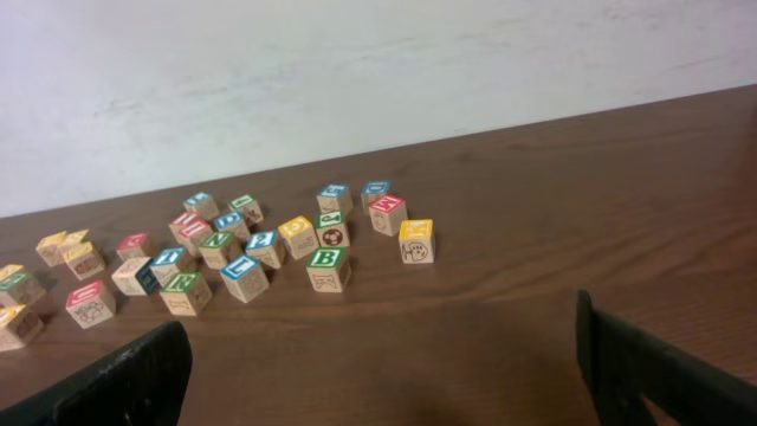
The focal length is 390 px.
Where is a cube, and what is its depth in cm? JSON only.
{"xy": [185, 291], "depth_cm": 35.6}
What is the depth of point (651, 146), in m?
0.475
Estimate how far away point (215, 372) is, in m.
0.307
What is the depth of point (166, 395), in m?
0.083
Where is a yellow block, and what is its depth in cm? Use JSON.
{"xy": [416, 230], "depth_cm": 36.6}
